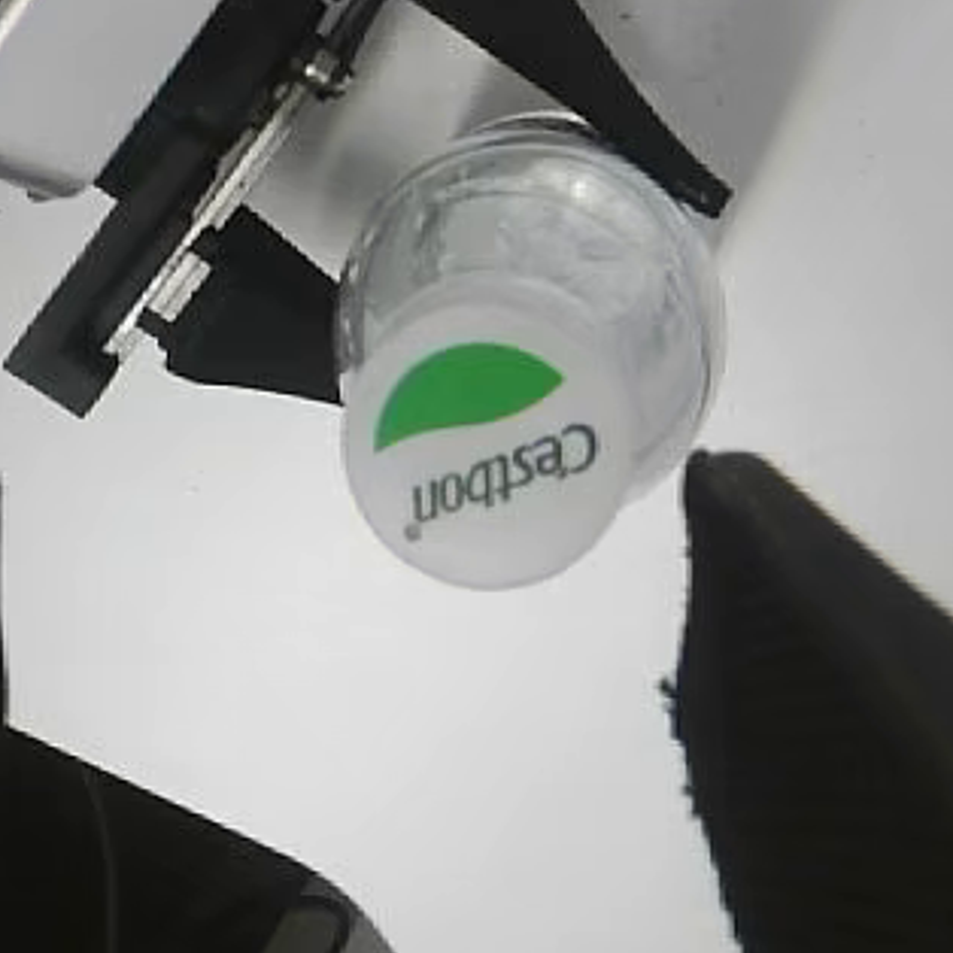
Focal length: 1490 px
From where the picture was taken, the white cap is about 150 millimeters away.
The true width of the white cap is 30 millimeters.
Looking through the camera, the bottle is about 152 millimeters away.
